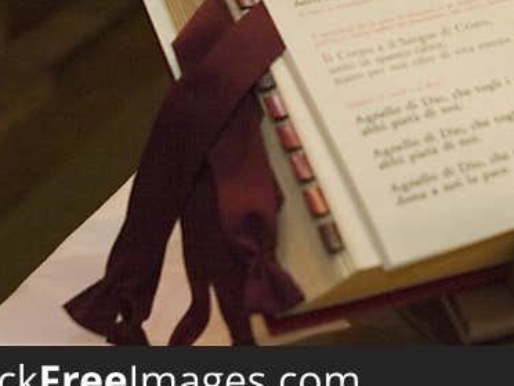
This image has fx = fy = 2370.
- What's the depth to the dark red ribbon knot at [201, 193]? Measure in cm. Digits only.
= 109.5
